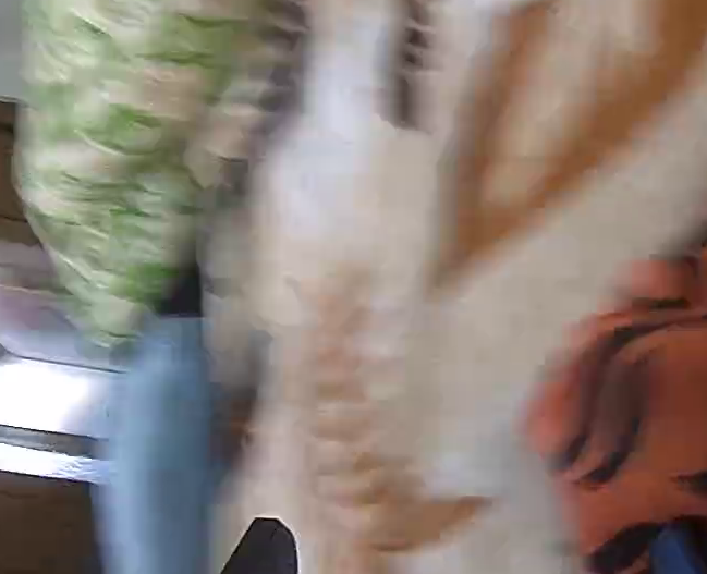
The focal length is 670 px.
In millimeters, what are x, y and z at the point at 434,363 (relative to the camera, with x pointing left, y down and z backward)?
(-25, 24, -209)

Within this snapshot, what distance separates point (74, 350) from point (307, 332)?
28.33 inches

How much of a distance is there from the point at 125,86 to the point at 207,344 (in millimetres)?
178

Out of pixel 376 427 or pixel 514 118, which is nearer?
pixel 514 118

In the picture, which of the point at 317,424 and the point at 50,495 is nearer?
the point at 317,424

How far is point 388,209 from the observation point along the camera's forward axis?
266mm

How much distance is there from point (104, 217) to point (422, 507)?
357 mm

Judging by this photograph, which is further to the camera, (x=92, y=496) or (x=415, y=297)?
(x=92, y=496)

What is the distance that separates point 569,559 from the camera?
0.135 meters

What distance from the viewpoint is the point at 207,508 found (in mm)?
409

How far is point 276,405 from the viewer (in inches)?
13.89

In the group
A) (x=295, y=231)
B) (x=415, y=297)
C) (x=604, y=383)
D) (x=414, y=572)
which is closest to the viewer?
(x=604, y=383)

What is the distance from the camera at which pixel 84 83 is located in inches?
14.71

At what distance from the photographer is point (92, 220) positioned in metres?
0.467

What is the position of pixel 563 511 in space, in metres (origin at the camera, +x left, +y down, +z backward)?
(-0.047, 0.051, -0.141)

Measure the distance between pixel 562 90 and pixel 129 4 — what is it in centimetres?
24.2

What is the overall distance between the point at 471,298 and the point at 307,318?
144 mm

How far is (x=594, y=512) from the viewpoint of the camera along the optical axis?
11.4cm

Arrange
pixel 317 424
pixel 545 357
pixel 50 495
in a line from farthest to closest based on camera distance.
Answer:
pixel 50 495 → pixel 317 424 → pixel 545 357

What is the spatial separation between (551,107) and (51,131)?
1.181 feet

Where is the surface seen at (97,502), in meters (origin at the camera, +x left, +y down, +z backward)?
(0.376, 0.295, -0.873)

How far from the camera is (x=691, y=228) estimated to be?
0.405 feet

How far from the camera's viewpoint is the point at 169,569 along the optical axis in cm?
39.5
